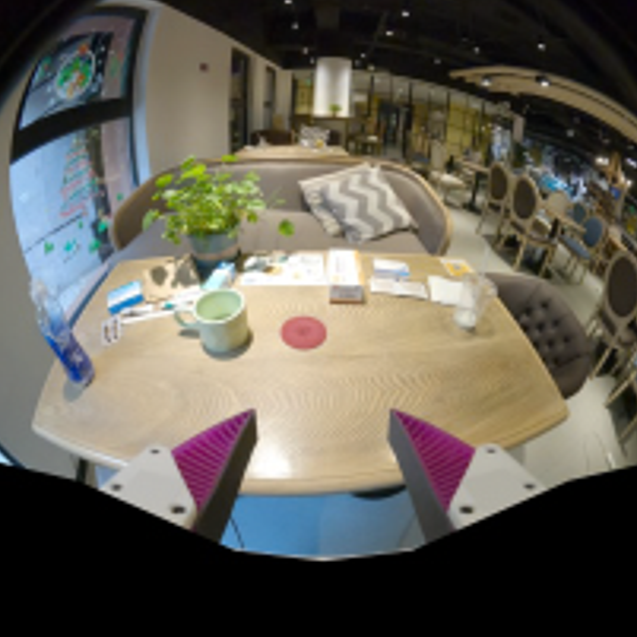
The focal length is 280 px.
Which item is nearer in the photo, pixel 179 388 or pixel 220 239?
pixel 179 388

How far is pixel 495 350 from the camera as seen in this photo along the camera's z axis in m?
0.526

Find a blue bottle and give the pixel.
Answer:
(71, 356)

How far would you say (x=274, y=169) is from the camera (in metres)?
1.437

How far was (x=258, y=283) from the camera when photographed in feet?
2.180

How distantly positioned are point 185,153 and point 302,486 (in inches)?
103.15

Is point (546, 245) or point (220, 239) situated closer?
point (220, 239)

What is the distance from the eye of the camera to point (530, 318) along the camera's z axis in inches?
34.64

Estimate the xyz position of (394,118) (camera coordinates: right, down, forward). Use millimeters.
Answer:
(1630, -4319, 4671)

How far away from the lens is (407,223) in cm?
138.2

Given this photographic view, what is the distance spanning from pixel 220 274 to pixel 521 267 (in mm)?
3011

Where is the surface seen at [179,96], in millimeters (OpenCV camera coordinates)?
(-1199, -1847, 1494)

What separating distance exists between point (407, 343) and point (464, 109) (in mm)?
6644

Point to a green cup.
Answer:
[223,318]

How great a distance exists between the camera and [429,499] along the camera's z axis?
0.244 ft

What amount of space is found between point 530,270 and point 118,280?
3.401m

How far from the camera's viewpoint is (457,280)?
0.728 m

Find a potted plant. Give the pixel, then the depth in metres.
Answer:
(204, 210), 0.560 metres

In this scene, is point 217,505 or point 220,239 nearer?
point 217,505

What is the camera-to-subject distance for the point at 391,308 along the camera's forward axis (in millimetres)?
618

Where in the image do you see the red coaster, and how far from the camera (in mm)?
(305, 334), 545 mm

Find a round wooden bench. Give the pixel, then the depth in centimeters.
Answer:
[286,400], 43.1 centimeters
